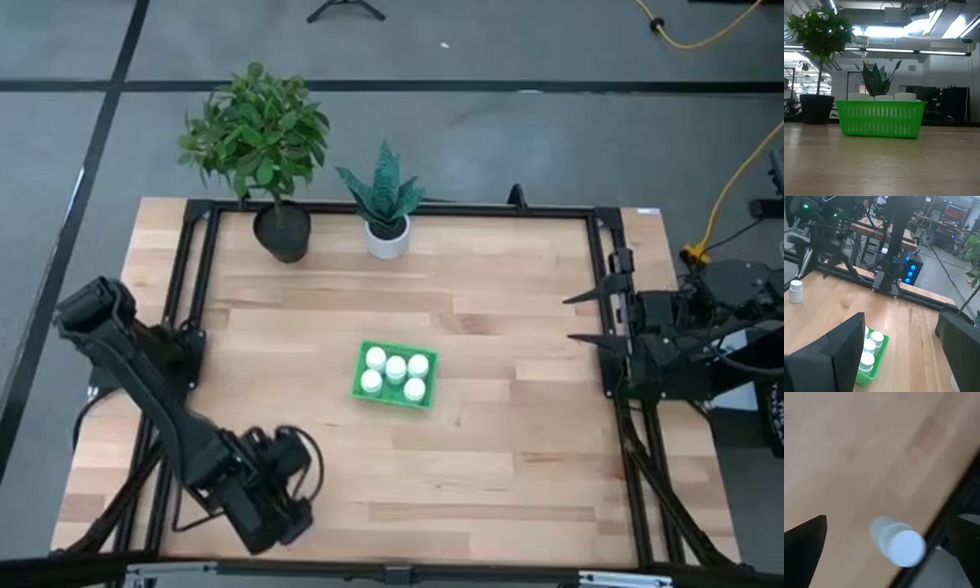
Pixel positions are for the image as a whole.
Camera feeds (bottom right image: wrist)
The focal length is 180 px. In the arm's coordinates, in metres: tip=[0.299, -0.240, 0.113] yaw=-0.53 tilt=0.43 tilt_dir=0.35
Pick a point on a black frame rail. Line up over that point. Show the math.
Black frame rail: at (961, 495)
Spot straight below the gripper: (847, 506)
Error right in the image ≈ 0.165 m
Error up in the image ≈ 0.011 m
Image right, in the arm's axes = (cos(yaw), sin(yaw)) = (cos(-0.53), sin(-0.53)) = (0.863, -0.506)
Image up, in the arm's axes = (-sin(yaw), cos(yaw)) = (0.506, 0.863)
Move = error right * image right + error up * image up = 0.165 * (0.863, -0.506) + 0.011 * (0.506, 0.863) = (0.148, -0.074) m
New position = tip + move = (0.299, -0.240) + (0.148, -0.074) = (0.447, -0.314) m
Distance to move = sqrt(0.148^2 + (-0.074)^2) = 0.165 m
Lined up before the move (within 0.02 m)? 0.165 >= 0.02, so no
